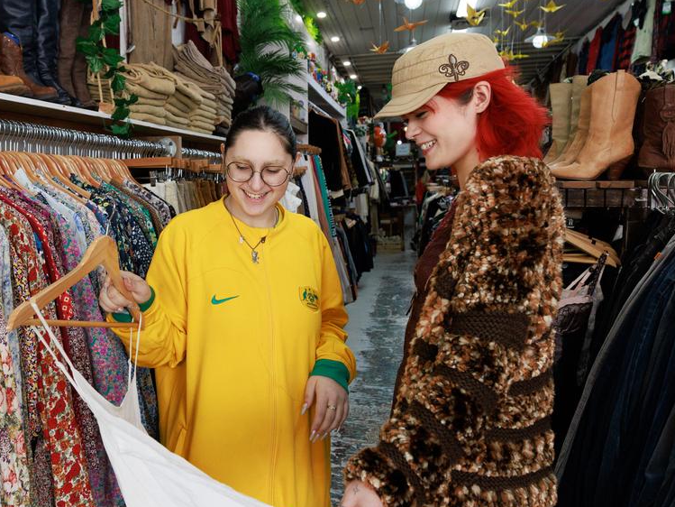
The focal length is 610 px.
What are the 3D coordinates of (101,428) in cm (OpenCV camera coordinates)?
(-44, 33, 110)

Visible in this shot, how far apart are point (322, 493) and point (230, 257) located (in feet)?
2.43

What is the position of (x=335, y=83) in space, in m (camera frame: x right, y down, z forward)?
(-0.05, -2.82, 10.17)

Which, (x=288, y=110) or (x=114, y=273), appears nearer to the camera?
(x=114, y=273)

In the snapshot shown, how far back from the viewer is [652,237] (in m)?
2.03

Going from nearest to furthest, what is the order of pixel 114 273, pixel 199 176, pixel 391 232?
pixel 114 273, pixel 199 176, pixel 391 232

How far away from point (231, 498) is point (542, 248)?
0.68 m

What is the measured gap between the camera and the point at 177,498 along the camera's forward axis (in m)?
1.10

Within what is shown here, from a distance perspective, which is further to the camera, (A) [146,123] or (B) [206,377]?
(A) [146,123]

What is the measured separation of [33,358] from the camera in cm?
150

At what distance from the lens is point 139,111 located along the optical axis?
2.92 meters

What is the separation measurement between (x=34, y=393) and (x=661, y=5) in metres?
10.1

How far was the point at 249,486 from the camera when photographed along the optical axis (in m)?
1.67

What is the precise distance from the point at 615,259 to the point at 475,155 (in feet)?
3.43

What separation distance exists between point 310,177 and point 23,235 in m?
3.46

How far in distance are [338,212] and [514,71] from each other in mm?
5988

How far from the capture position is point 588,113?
96.1 inches

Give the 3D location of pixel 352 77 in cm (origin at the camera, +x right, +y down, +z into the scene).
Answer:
(37, -466, 1626)

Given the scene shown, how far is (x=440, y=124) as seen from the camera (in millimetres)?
1338

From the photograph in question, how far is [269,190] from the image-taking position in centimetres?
174

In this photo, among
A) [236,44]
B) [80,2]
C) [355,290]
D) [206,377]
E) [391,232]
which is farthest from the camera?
[391,232]

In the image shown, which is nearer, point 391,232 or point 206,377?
point 206,377

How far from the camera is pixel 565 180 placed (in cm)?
219
